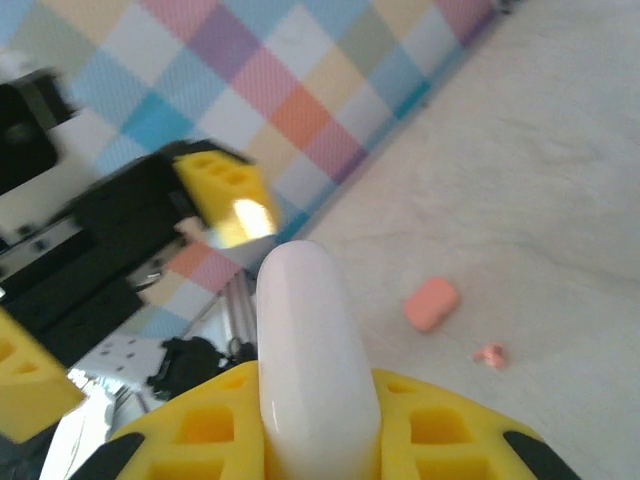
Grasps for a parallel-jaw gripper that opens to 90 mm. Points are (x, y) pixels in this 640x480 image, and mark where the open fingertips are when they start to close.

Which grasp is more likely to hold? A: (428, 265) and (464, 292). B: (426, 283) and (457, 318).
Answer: B

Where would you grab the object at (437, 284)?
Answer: [[422, 342], [440, 274]]

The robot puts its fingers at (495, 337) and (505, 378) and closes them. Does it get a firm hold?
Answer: Yes

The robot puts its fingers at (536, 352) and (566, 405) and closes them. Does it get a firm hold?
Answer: No

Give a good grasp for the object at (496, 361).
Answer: [[480, 365], [516, 350]]

